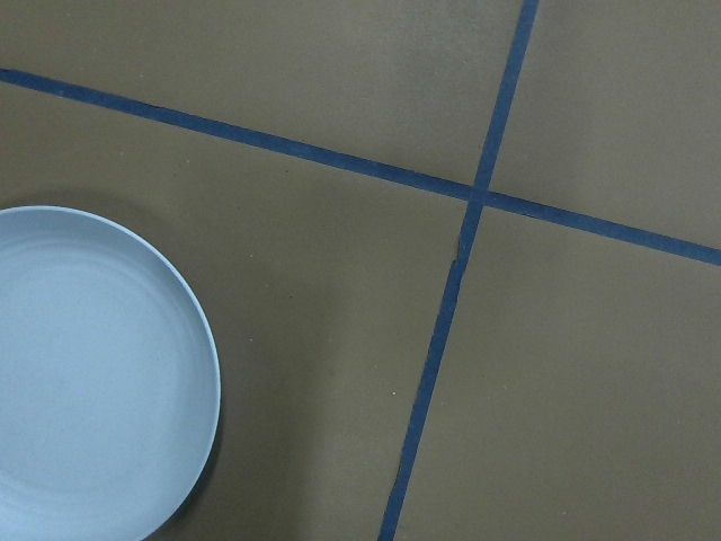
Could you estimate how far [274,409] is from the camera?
0.35 meters

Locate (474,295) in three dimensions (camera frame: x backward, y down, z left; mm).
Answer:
(-344, 18, -75)

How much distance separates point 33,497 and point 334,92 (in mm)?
335

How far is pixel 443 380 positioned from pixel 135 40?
306 millimetres

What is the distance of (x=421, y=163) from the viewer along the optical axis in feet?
1.13

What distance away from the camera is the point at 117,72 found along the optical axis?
1.144 ft

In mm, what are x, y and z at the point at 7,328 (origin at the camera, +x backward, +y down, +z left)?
(-345, 40, 236)

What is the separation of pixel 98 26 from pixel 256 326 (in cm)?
22.8

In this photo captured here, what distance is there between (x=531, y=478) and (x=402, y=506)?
87mm

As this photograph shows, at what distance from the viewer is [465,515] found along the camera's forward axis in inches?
13.62

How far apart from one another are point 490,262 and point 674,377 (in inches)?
5.59

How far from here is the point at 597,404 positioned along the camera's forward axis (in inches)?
13.50

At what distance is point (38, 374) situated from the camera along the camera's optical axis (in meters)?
0.35

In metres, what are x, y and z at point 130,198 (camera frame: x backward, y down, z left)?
(-0.349, -0.047, 0.155)

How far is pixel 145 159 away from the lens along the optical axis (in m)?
0.35

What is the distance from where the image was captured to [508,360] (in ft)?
1.13

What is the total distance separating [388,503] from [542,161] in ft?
0.81

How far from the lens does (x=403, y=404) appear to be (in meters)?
0.35
